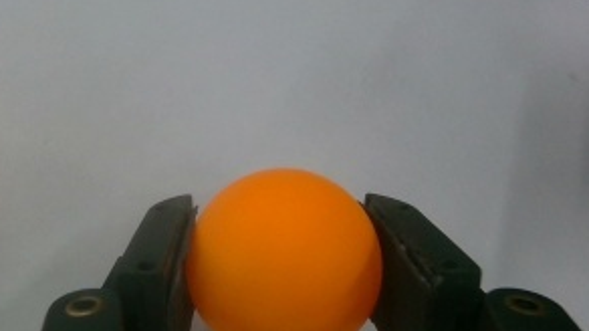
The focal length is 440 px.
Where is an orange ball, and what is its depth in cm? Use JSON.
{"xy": [285, 255], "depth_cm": 6.7}
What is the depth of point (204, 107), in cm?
16.9
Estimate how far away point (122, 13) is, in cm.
19.2
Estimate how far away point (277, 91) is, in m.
0.179
